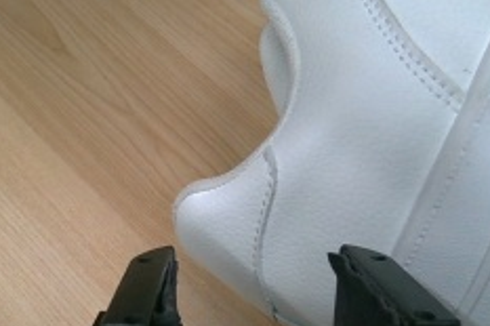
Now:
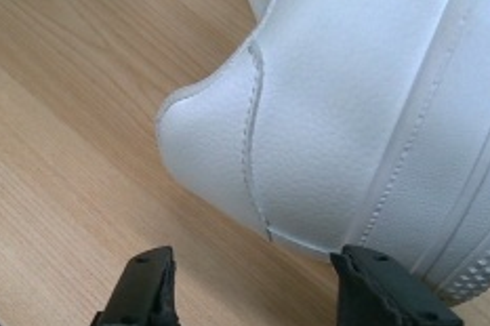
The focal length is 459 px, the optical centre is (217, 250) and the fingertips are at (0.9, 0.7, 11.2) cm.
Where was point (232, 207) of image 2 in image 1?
[242, 290]
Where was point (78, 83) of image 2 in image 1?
[99, 142]
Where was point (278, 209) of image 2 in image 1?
[285, 300]
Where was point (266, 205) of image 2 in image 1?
[273, 295]
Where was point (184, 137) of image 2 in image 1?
[199, 227]
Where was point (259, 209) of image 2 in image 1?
[267, 298]
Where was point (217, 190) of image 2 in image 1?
[229, 274]
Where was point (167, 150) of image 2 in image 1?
[182, 234]
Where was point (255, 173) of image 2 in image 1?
[265, 267]
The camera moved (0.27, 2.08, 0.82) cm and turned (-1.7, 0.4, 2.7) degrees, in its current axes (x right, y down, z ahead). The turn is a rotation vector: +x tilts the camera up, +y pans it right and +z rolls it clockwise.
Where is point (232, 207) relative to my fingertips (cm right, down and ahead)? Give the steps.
Same point in image 1: (242, 290)
Lens distortion: small
With the camera's turn undone = (242, 290) rotated by (1.7, -0.4, -2.7) degrees = (240, 275)
Shift in y = 275 − 207 = 68 px
Pixels from centre = 275 − 250 = 25 px
Depth = (focal length × move down − pixels from centre × move ahead) / shift = (459 × 2.08 − 25 × 0.82) / 68 = (954.72 − 20.5) / 68 = 934.22 / 68 = 13.7 cm
Right of the camera = (x − centre x) × depth / focal length = (232 − 217) × 13.7 / 459 = 0.4 cm
Down from the camera = (y − centre y) × depth / focal length = (207 − 250) × 13.7 / 459 = -1.3 cm
From the fingertips = (right, down, depth) − fingertips = (0.4, -1.3, 13.7) − (0.9, 0.7, 11.2) = (-0.5, -2.0, 2.5) cm
Would the fingertips close on that exact spot? no
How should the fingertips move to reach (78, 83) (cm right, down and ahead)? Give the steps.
Same point in image 1: (99, 142)
Lens distortion: small
With the camera's turn undone = (99, 142) rotated by (1.7, -0.4, -2.7) degrees = (89, 133)
Shift in y = 133 − 83 = 50 px
Pixels from centre = 133 − 250 = -117 px
Depth = (focal length × move down − pixels from centre × move ahead) / shift = (459 × 2.08 − (-117) × 0.82) / 50 = (954.72 − (-95.94)) / 50 = 1050.66 / 50 = 21.0 cm
Right of the camera = (x − centre x) × depth / focal length = (78 − 217) × 21.0 / 459 = -6.4 cm
Down from the camera = (y − centre y) × depth / focal length = (83 − 250) × 21.0 / 459 = -7.6 cm
From the fingertips = (right, down, depth) − fingertips = (-6.4, -7.6, 21.0) − (0.9, 0.7, 11.2) = (-7.3, -8.3, 9.8) cm
Would the fingertips close on that exact spot? no
